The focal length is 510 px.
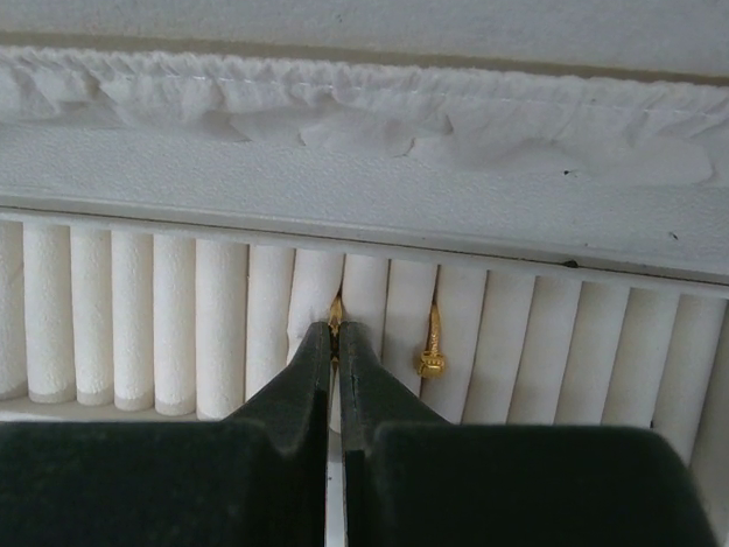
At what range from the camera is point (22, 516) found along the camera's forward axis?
0.03m

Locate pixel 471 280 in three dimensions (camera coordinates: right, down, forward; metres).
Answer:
(0.030, 0.002, 0.143)

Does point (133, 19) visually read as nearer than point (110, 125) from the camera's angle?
Yes

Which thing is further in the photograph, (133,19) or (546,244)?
(546,244)

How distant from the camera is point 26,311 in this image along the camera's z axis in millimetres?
147

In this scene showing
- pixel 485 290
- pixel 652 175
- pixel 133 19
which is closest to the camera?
pixel 133 19

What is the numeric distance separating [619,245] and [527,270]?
2.3 centimetres

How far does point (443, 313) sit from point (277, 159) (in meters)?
0.06

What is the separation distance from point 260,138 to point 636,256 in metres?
0.10

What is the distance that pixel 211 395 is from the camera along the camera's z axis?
0.15 m

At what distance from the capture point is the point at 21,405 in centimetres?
14.9

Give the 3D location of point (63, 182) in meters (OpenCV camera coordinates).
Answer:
(-0.078, -0.024, 0.127)

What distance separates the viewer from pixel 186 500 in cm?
3.1

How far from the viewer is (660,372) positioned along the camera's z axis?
0.14 metres

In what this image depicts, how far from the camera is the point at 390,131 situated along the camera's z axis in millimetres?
102

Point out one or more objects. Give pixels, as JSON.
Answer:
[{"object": "ring rolls", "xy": [128, 318]}]

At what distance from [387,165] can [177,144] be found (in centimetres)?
5.3

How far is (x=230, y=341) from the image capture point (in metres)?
0.15
